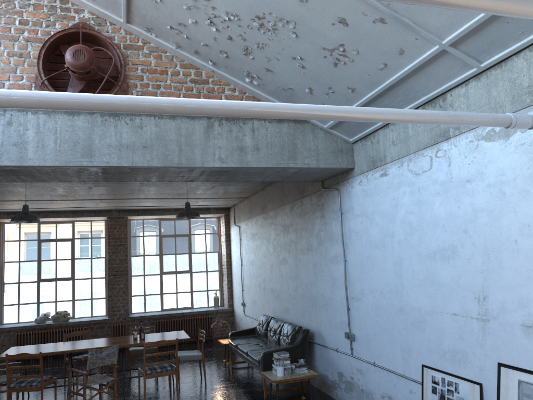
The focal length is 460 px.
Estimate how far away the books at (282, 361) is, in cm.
725.1
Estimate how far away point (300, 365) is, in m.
7.244
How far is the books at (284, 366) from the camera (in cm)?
724.2
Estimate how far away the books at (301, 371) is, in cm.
724.9
